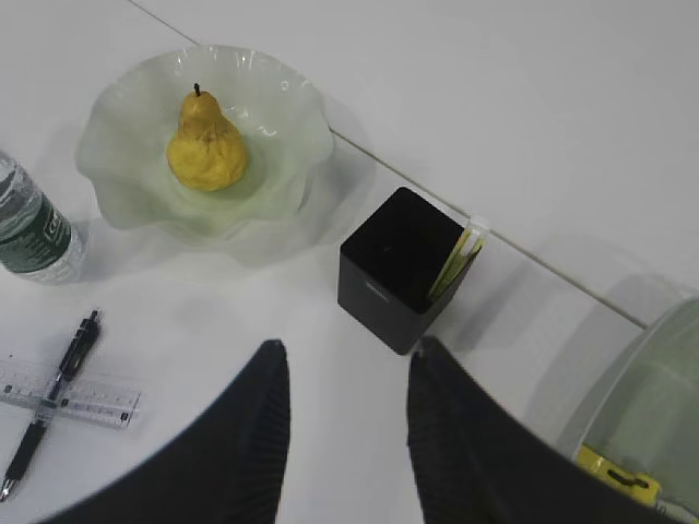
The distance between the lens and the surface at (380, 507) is 38.6 cm.
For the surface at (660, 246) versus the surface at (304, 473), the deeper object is the surface at (660, 246).
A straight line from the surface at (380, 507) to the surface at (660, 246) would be 33.7 cm long.
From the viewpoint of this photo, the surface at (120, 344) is 43.8 cm away.
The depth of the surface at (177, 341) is 44.0 cm.
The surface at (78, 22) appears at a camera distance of 61.3 cm.
